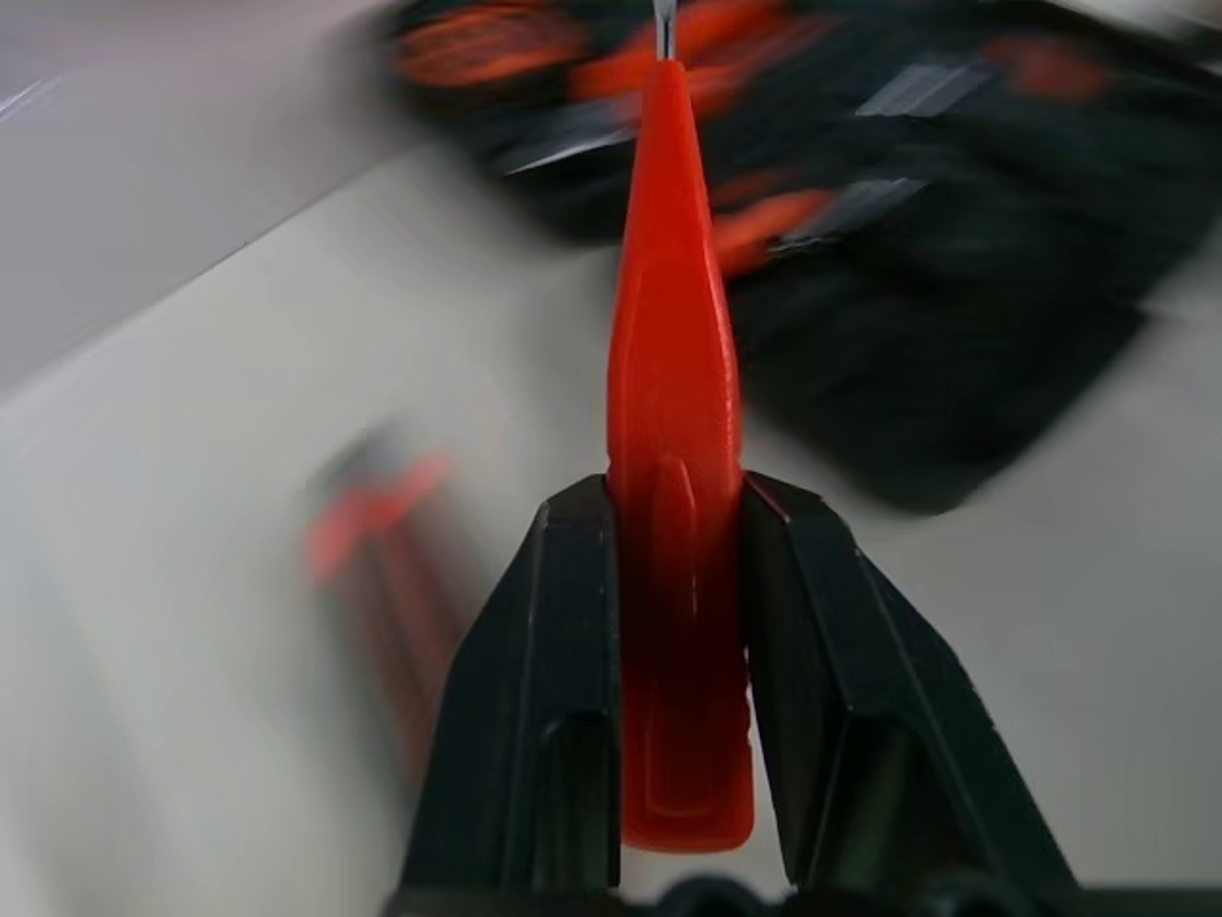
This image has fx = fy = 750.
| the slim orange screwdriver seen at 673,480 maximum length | 109 mm |
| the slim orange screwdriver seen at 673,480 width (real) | 15 mm |
